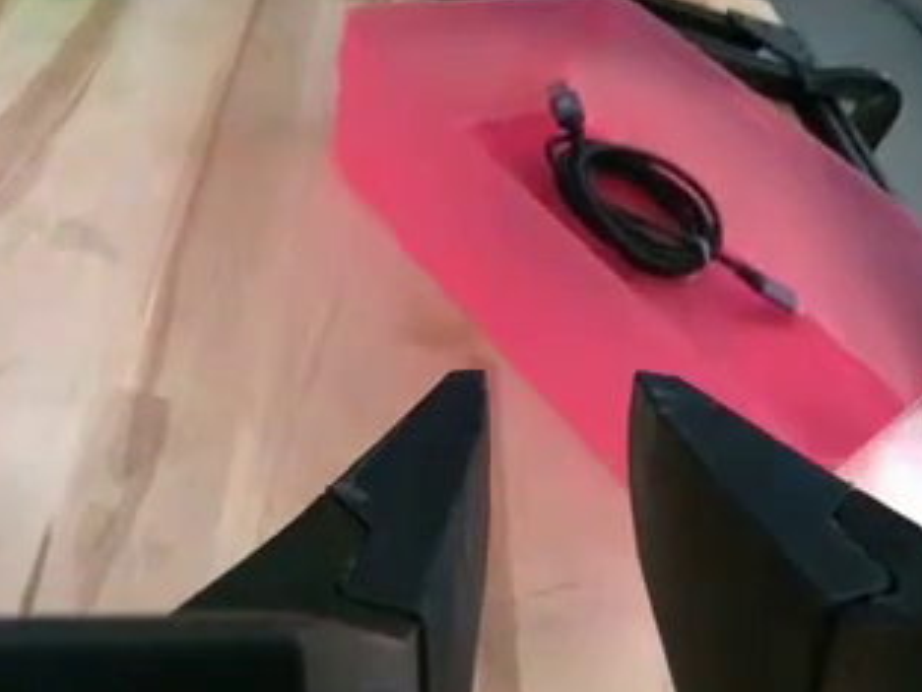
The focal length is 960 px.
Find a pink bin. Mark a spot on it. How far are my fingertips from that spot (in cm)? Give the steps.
Where the fingertips would meet: pixel (580, 417), depth: about 10.9 cm
Pink bin: pixel (823, 371), depth: about 42.6 cm
Ahead = object depth - fingertip depth = 42.6 - 10.9 = 31.7 cm
Right of the fingertips: about 13.9 cm
Down from the fingertips: about 3.4 cm
Total distance = sqrt(ahead^2 + right^2 + down^2) = sqrt(31.7^2 + 13.9^2 + 3.4^2) = 34.8 cm
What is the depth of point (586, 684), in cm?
27.2
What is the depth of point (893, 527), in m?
0.069
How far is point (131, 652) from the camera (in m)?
0.033
